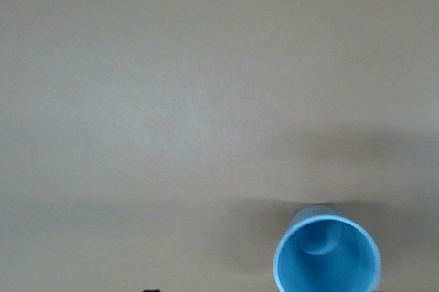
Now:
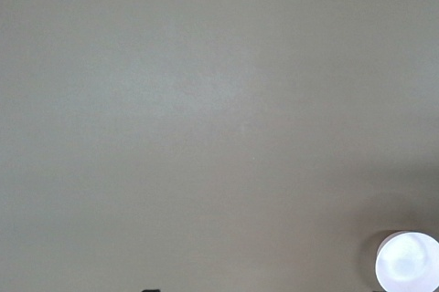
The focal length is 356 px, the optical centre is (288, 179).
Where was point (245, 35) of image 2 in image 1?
[259, 147]
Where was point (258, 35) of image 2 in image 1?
[279, 148]
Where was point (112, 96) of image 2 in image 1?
[38, 226]
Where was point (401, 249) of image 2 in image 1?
out of view
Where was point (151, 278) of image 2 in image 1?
out of view
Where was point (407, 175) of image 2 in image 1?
out of view
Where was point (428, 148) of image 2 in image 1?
out of view
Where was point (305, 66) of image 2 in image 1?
[351, 200]
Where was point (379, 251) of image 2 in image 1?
out of view
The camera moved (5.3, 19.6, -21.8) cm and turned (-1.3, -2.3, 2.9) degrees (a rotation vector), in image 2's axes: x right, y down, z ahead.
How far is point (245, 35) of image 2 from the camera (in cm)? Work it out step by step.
In image 1: (259, 147)
Lens distortion: small
Without the rotation = (259, 147) rotated by (1.3, 2.3, -2.9) degrees = (272, 140)
Parallax in y = 140 - 35 = 105 px
Pixels from centre = 140 - 179 = -39 px
Depth = (focal length * move down - pixels from centre * move ahead) / parallax = (356 * 19.6 - (-39) * (-21.8)) / 105 = (6977.6 - 850.2) / 105 = 6127.4 / 105 = 58.4 cm
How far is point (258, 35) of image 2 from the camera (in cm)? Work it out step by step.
In image 1: (279, 148)
Lens distortion: small
Without the rotation = (279, 148) rotated by (1.3, 2.3, -2.9) degrees = (292, 140)
Parallax in y = 140 - 35 = 105 px
Pixels from centre = 140 - 179 = -39 px
Depth = (focal length * move down - pixels from centre * move ahead) / parallax = (356 * 19.6 - (-39) * (-21.8)) / 105 = (6977.6 - 850.2) / 105 = 6127.4 / 105 = 58.4 cm
